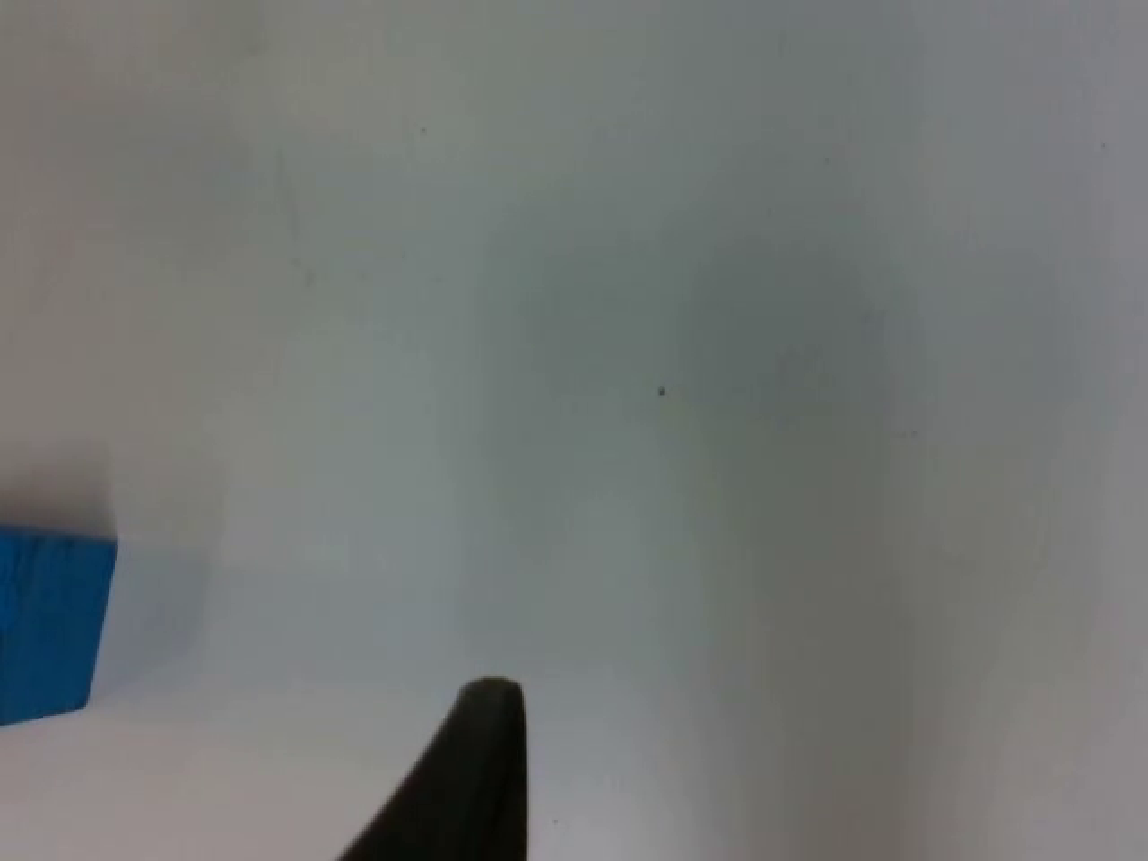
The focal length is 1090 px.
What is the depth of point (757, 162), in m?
0.34
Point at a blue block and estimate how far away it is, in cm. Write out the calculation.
Pixel: (54, 574)
Edges: (58, 533), (58, 713)
Size in pixels = 713 - 533 = 180 px
Actual size ≈ 5.1 cm
Distance = focal length · actual size / size in pixels = 1090 · 5.1 / 180 = 30.9 cm
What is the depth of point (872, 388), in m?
0.33
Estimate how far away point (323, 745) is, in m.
0.32
